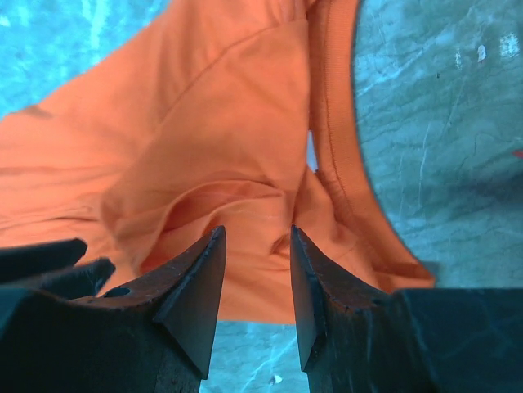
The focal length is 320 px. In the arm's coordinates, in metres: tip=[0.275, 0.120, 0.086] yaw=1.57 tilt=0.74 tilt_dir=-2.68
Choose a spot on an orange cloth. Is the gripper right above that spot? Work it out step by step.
Orange cloth: pixel (176, 141)
Spot straight below the gripper: (286, 212)
Error right in the picture ~ -0.088 m
Error up in the picture ~ 0.038 m
Picture right, in the arm's axes = (cos(yaw), sin(yaw)) = (cos(1.57), sin(1.57)) = (0.001, 1.000)
Picture up, in the arm's axes = (-sin(yaw), cos(yaw)) = (-1.000, 0.001)
Move = error right * picture right + error up * picture up = -0.088 * (0.001, 1.000) + 0.038 * (-1.000, 0.001) = (-0.038, -0.088) m
Goal = tip + move = (0.275, 0.120) + (-0.038, -0.088) = (0.237, 0.032) m
Length of the move = sqrt((-0.038)**2 + (-0.088)**2) = 0.096 m
Lined up (within 0.02 m)? 0.096 >= 0.02, so no
